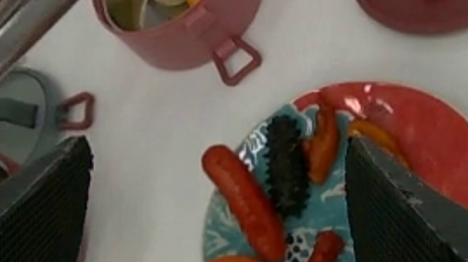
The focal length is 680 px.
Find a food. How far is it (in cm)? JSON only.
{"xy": [253, 212], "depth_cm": 47.0}
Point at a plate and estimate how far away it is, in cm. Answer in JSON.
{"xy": [446, 151], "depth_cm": 44.7}
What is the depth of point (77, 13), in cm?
72.9
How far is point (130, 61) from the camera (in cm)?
65.5
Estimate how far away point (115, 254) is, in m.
0.554
